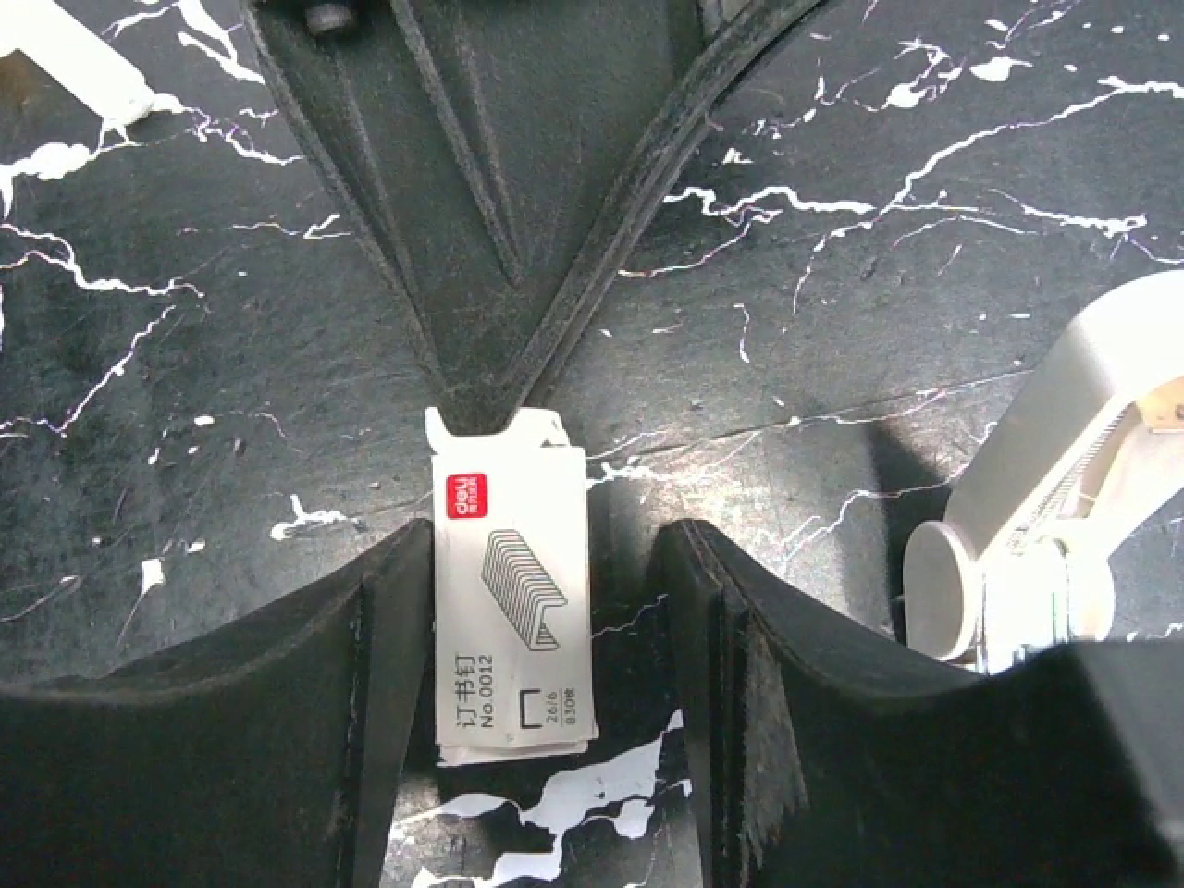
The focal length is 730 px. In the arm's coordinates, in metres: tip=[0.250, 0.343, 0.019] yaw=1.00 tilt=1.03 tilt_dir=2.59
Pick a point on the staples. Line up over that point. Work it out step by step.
Staples: at (513, 602)
Spot straight below the gripper: (553, 532)
Gap right in the picture ≈ -0.007 m
Gap up in the picture ≈ -0.014 m
Picture right, in the arm's axes = (cos(yaw), sin(yaw)) = (cos(1.00), sin(1.00)) = (0.540, 0.841)
Picture up, in the arm's axes = (-sin(yaw), cos(yaw)) = (-0.841, 0.540)
Move = gap right * picture right + gap up * picture up = -0.007 * (0.540, 0.841) + (-0.014) * (-0.841, 0.540) = (0.008, -0.013) m
Target = tip + move = (0.250, 0.343) + (0.008, -0.013) = (0.258, 0.330) m
Length of the move = sqrt(0.008^2 + (-0.013)^2) = 0.015 m
Lined up to begin with (within 0.02 m)? 0.015 < 0.02, so yes
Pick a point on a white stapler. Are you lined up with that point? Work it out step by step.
White stapler: at (1046, 537)
Spot straight below the gripper: (553, 532)
Gap right in the picture ≈ 0.091 m
Gap up in the picture ≈ -0.002 m
Picture right, in the arm's axes = (cos(yaw), sin(yaw)) = (cos(1.00), sin(1.00)) = (0.540, 0.841)
Picture up, in the arm's axes = (-sin(yaw), cos(yaw)) = (-0.841, 0.540)
Move = gap right * picture right + gap up * picture up = 0.091 * (0.540, 0.841) + (-0.002) * (-0.841, 0.540) = (0.051, 0.075) m
Target = tip + move = (0.250, 0.343) + (0.051, 0.075) = (0.301, 0.418) m
Length of the move = sqrt(0.051^2 + 0.075^2) = 0.091 m
Lined up (within 0.02 m)? 0.091 >= 0.02, so no
